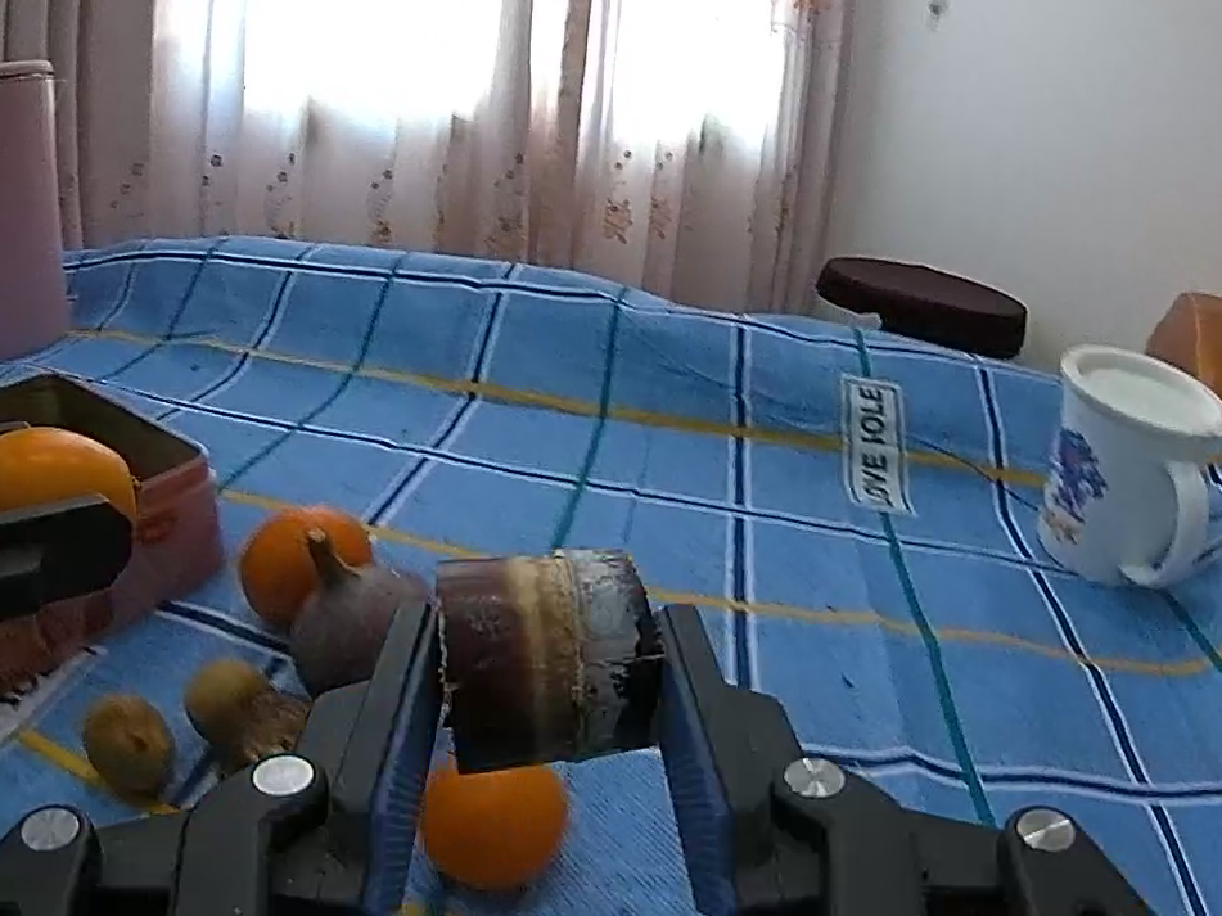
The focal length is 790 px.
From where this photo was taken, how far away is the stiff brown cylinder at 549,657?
4.1 in
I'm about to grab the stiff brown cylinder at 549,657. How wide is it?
1.2 in
